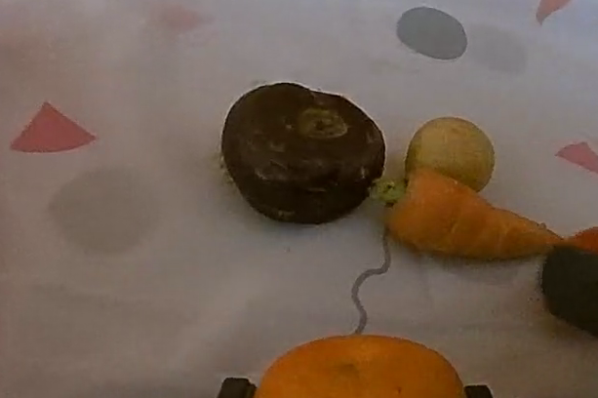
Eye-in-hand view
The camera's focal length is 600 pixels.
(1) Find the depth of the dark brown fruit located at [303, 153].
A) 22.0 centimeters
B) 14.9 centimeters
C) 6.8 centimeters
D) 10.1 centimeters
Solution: B
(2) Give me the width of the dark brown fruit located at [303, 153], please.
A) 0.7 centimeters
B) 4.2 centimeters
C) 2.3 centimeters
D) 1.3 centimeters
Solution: B
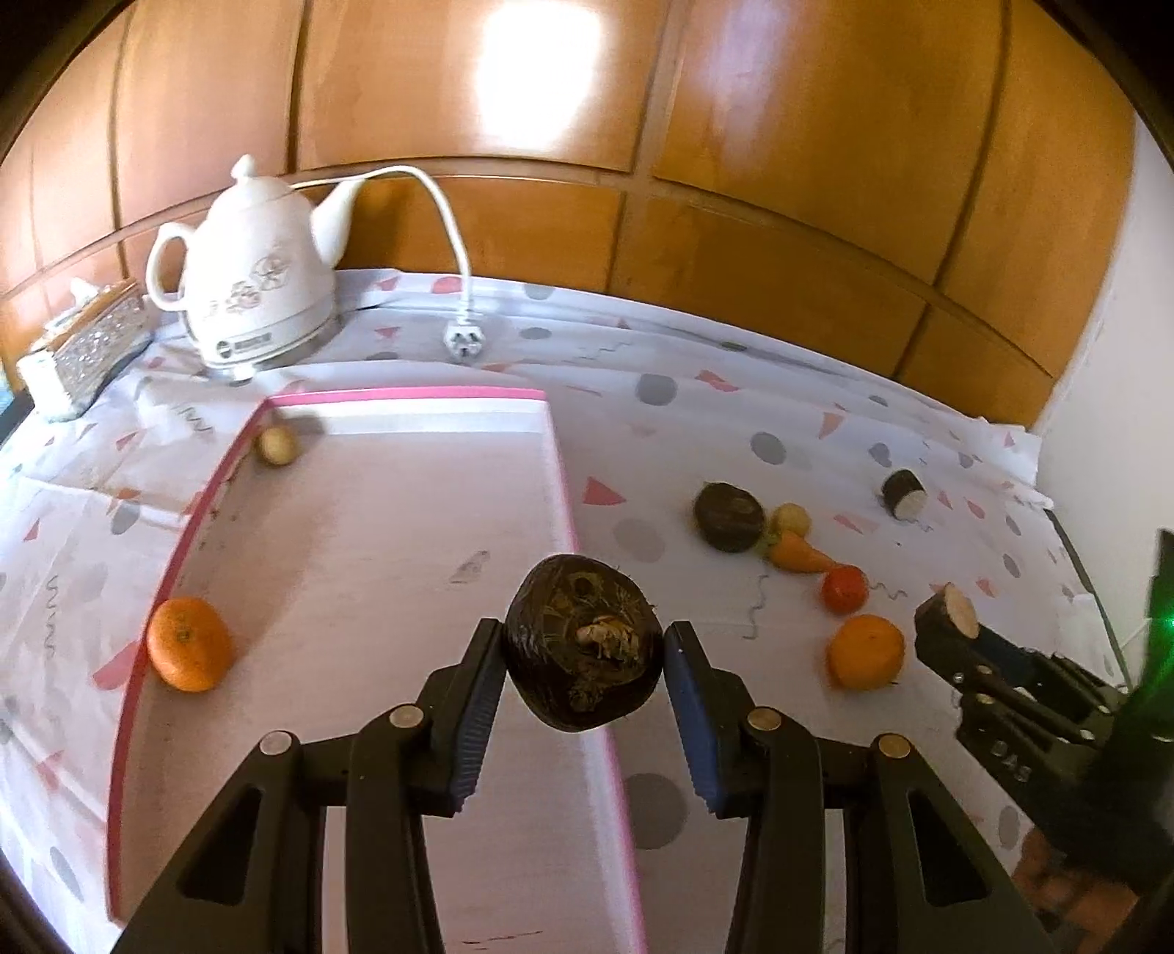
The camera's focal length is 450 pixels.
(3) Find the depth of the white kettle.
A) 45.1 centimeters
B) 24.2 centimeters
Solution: B
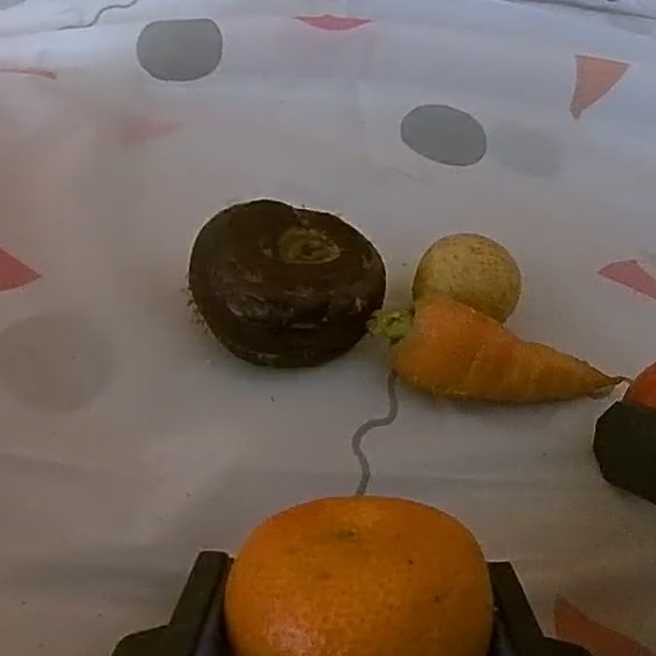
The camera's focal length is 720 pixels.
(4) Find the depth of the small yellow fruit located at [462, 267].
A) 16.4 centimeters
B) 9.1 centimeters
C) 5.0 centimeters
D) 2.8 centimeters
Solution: A
